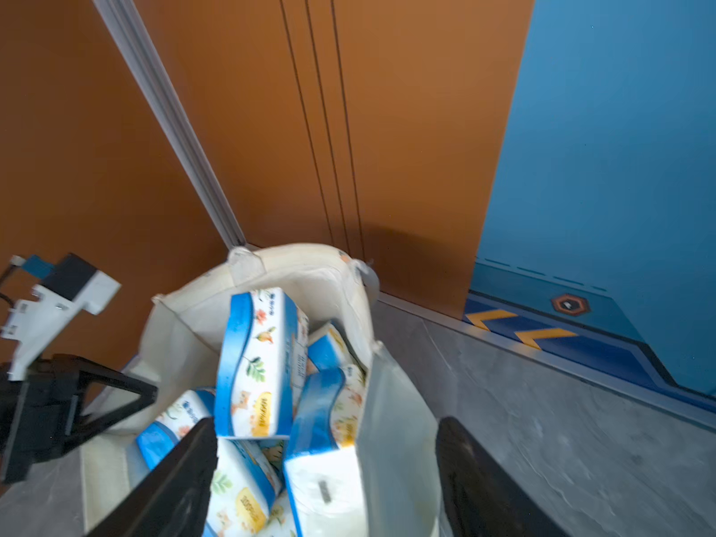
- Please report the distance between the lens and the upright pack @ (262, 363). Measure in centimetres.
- 27.9 cm.
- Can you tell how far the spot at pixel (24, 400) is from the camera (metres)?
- It's roughly 0.185 m from the lens.
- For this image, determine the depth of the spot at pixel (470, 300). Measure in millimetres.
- 571 mm or so.
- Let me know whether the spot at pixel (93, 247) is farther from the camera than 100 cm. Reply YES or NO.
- NO
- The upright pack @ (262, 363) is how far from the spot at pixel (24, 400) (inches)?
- Looks like 6.6 in.
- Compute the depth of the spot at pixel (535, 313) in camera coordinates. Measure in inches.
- 20.5 in from the camera.
